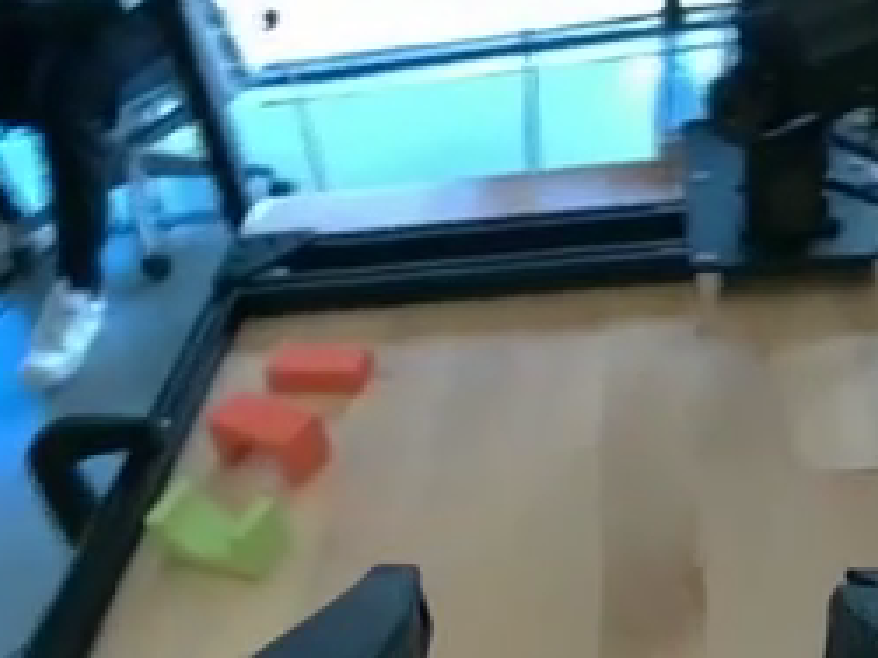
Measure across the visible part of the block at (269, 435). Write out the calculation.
Real size ≈ 6.9 cm
Edges: (212, 415), (328, 456)
Size in the image = √((328 − 212)² + (456 − 415)²) = 123 px
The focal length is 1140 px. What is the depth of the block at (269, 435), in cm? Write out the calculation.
Distance = focal length × real size / size in the image = 1140 × 6.9 / 123 = 64.0 cm
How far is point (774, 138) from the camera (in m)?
0.669
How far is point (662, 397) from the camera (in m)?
0.640
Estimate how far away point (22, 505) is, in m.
2.010
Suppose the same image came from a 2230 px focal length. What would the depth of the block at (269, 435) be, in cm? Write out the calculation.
Distance = focal length × real size / size in the image = 2230 × 6.9 / 123 = 125.1 cm
